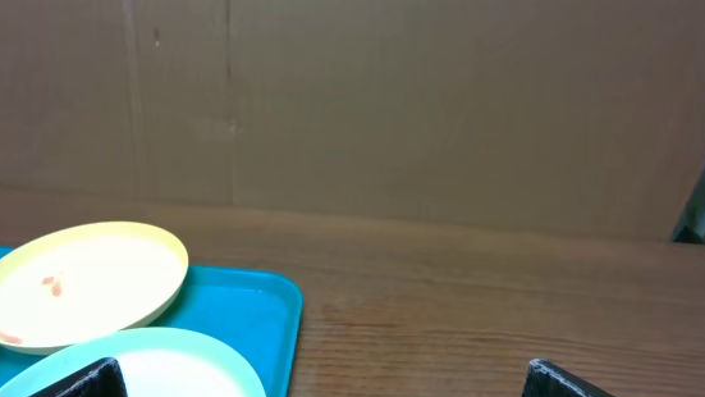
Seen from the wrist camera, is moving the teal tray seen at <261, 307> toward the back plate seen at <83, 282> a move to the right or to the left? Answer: left
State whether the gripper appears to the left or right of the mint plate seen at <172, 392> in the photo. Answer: right
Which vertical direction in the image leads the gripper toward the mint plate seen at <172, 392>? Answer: down
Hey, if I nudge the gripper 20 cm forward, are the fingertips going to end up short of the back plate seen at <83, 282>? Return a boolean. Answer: True
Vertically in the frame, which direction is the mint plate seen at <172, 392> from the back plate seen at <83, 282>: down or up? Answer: down
